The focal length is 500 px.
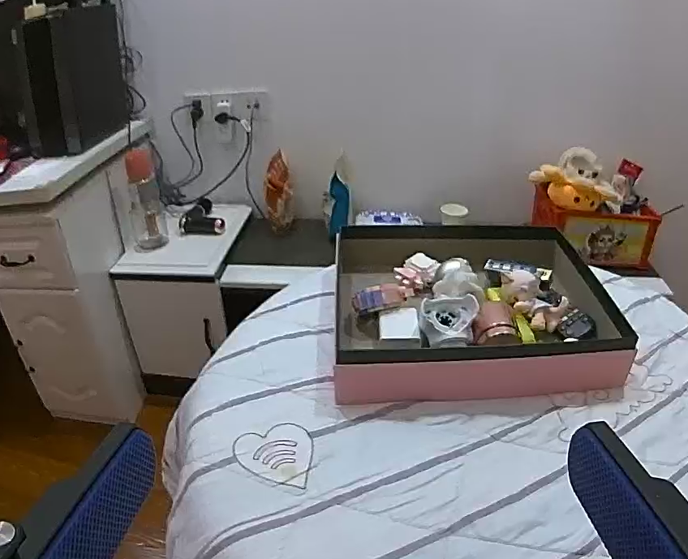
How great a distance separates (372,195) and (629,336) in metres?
1.092

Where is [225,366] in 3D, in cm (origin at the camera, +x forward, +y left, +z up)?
(46.6, 11.3, -8.3)

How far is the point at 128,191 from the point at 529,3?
1155 millimetres

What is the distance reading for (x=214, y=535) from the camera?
0.316 metres

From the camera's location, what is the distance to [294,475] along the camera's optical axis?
357mm

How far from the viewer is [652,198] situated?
1.355m

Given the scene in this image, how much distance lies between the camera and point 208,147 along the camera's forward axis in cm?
138.0

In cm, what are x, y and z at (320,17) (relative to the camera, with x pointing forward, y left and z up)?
(118.9, 6.4, 68.9)

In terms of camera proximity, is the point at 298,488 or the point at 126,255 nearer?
the point at 298,488

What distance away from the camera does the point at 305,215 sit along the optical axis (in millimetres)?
1481

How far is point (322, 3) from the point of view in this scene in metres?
1.169

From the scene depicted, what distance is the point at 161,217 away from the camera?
1.257 meters

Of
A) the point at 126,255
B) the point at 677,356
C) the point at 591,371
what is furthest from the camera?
the point at 126,255

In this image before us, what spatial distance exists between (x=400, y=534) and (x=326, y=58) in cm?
121.2

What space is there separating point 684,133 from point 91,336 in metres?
1.766

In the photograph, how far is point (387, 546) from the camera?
0.303 metres

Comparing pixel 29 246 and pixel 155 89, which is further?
pixel 155 89

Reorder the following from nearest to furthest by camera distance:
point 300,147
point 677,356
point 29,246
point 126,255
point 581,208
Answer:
1. point 677,356
2. point 29,246
3. point 581,208
4. point 126,255
5. point 300,147

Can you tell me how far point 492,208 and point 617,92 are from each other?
525 mm

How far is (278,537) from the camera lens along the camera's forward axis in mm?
310

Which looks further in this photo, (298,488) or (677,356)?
(677,356)

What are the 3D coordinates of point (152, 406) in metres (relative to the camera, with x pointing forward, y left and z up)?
(1.365, 0.566, -0.373)

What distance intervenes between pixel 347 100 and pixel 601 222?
2.461ft
